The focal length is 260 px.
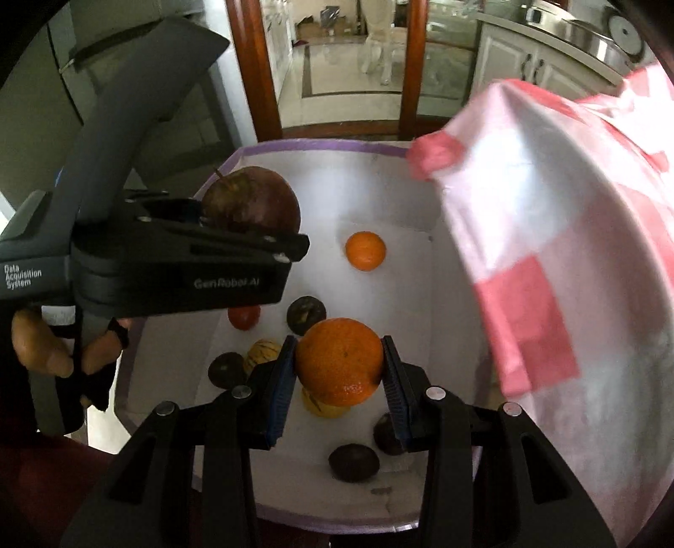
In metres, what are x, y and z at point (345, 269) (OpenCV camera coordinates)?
(0.007, -0.012, 0.303)

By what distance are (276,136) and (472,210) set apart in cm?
137.7

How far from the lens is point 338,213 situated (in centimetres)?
33.4

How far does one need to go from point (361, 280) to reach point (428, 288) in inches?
3.11

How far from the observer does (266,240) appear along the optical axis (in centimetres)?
12.4

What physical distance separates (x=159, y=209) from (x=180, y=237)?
0.08 meters

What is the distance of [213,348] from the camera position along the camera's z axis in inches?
10.17

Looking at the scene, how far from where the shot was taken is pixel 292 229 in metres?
0.16

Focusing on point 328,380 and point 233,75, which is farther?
point 233,75

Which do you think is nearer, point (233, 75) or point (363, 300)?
point (363, 300)

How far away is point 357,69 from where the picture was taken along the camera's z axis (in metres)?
1.99

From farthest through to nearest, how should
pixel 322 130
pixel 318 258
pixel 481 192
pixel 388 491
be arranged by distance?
pixel 322 130, pixel 318 258, pixel 388 491, pixel 481 192

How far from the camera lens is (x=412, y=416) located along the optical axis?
6.9cm

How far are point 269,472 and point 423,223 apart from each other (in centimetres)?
32.2

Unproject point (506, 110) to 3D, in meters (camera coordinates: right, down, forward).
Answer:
(0.086, -0.087, 0.091)

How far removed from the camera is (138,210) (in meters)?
0.08

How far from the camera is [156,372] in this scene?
180mm

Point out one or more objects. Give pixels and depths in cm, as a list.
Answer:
- small red fruit [243,316]: 25.2 cm
- orange [339,366]: 9.7 cm
- white bin [379,185]: 28.8 cm
